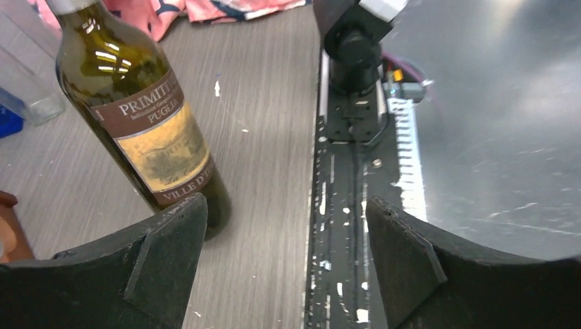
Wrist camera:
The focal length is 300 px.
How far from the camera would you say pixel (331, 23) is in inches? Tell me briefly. Approximately 12.0 inches.
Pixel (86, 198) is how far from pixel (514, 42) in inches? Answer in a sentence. It's about 25.8 inches.
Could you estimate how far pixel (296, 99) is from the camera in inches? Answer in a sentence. It's about 17.0 inches away.
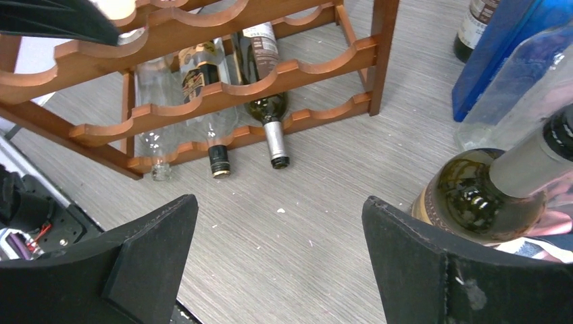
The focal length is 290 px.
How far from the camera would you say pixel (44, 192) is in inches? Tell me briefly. Approximately 21.1 inches.
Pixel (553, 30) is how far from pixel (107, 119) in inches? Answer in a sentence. It's about 26.2 inches.
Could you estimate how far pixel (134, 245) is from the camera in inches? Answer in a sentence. It's about 3.5 inches away.
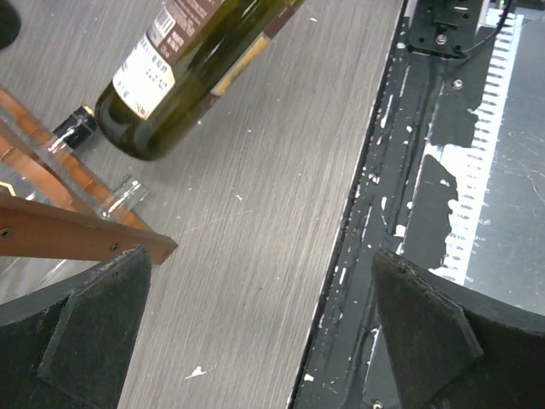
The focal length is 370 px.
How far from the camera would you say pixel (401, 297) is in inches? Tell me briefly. Approximately 4.5 inches.
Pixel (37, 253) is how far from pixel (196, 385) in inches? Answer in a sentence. It's about 9.4 inches.
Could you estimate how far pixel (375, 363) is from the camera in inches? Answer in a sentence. It's about 14.5 inches away.
